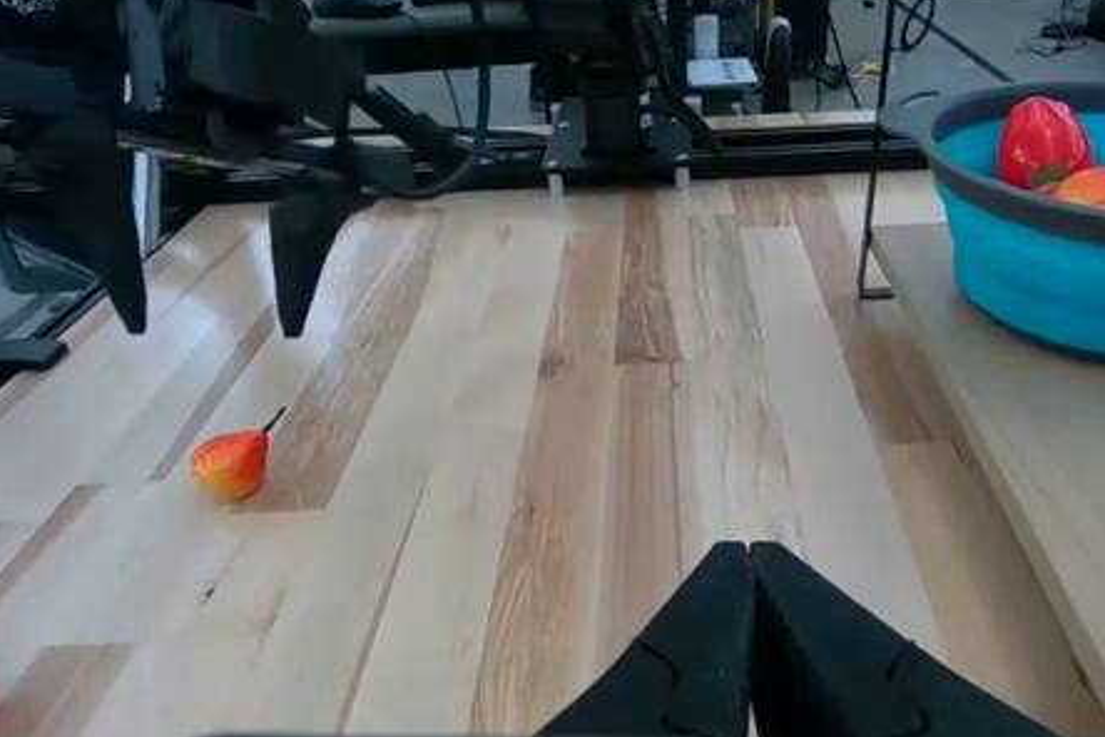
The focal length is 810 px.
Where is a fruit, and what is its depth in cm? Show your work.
Position in the image: (1046, 148)
Endpoints: (999, 143), (1088, 143)
Apparent size = 1088 - 999 = 89 px
Real size ~ 4.2 cm
Distance from the camera = focal length * real size / apparent size = 810 * 4.2 / 89 = 38.2 cm
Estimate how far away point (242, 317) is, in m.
0.530
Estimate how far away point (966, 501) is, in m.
0.366
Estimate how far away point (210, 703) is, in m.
0.296
